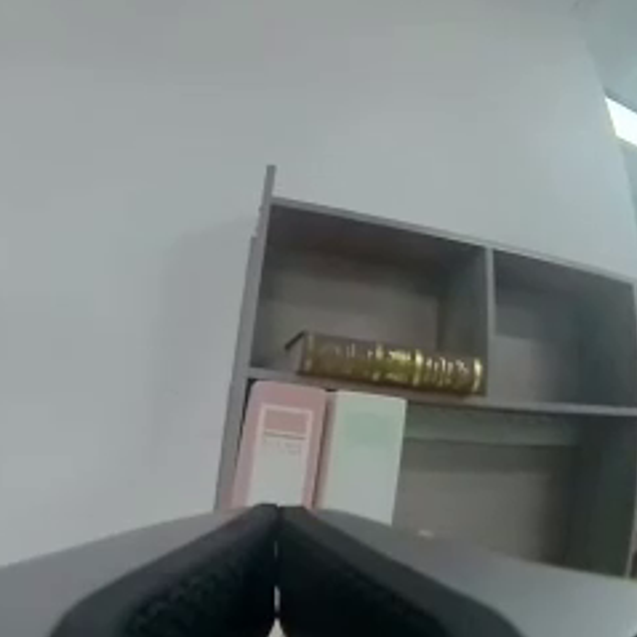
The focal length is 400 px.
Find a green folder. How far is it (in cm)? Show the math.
Location: (369, 457)
Edge pixels: (322, 450), (399, 461)
Apparent size = √((399 − 322)² + (461 − 450)²) = 78 px
Physical size ≈ 6.3 cm
Depth = focal length × physical size / apparent size = 400 × 6.3 / 78 = 32.3 cm
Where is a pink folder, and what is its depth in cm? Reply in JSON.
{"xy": [283, 451], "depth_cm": 30.6}
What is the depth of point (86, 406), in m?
0.548
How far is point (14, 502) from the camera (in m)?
0.505
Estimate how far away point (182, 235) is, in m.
0.615
